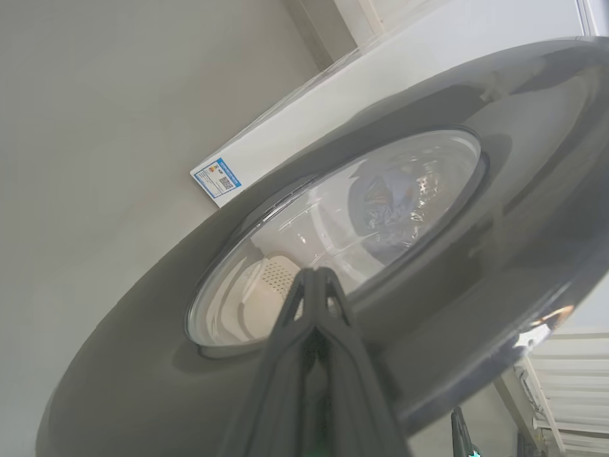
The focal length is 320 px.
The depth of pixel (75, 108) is 57.4 centimetres.
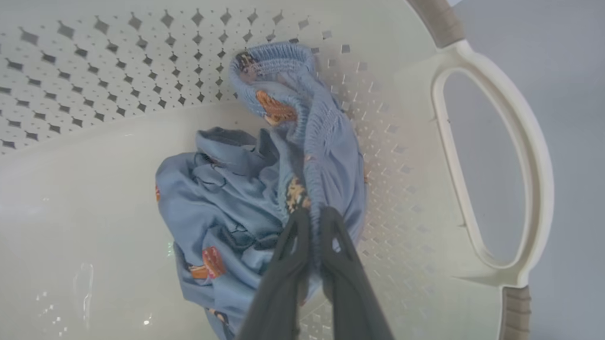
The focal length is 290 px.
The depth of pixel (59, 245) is 19.4 centimetres.
